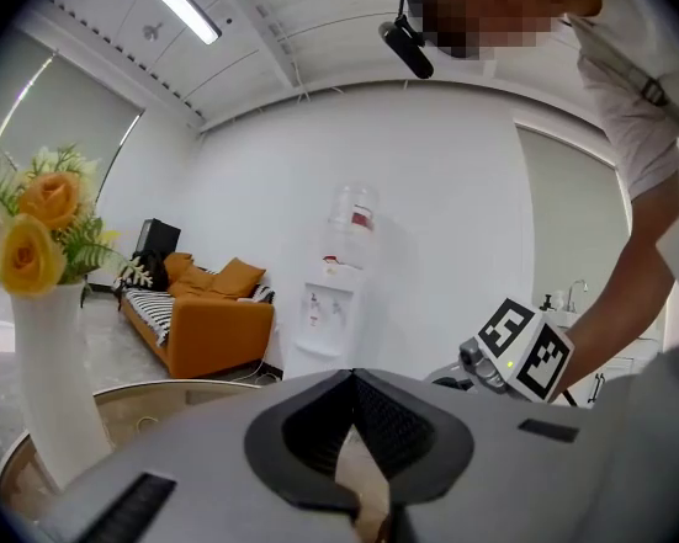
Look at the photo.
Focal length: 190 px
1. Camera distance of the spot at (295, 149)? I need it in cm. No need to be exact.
158cm.
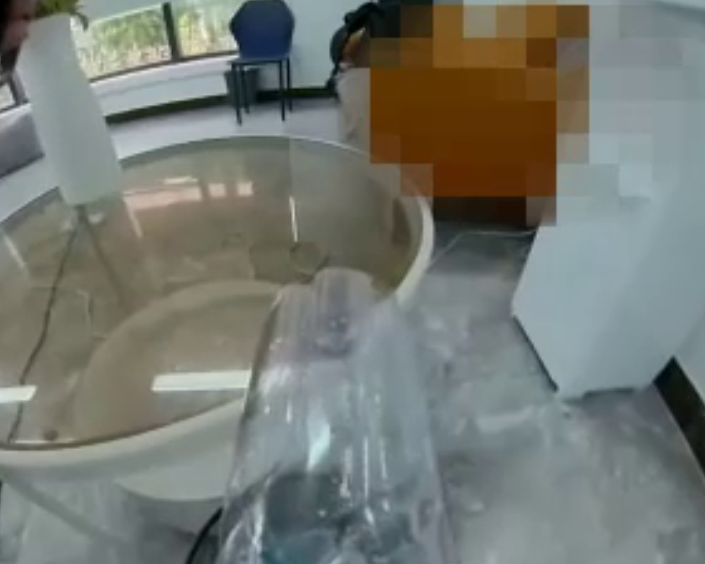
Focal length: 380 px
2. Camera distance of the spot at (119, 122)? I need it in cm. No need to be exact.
340cm.
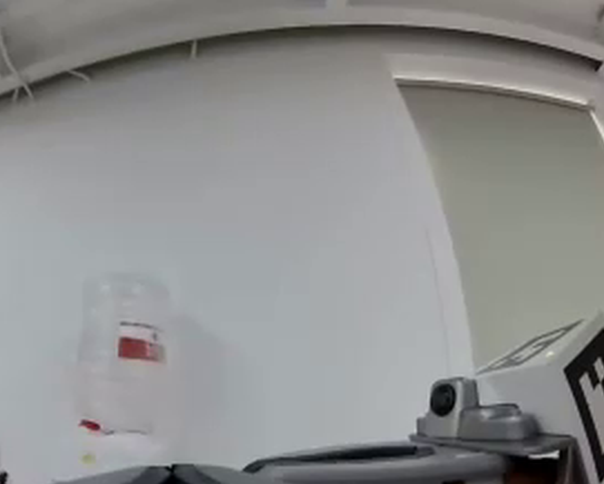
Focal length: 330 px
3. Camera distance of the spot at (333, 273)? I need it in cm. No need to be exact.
125cm.
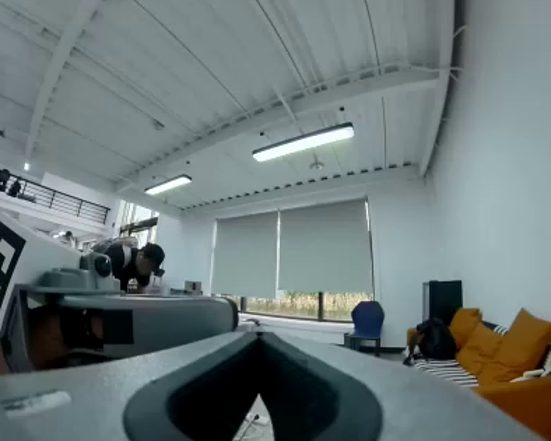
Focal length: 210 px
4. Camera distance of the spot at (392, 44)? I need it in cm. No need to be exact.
145cm.
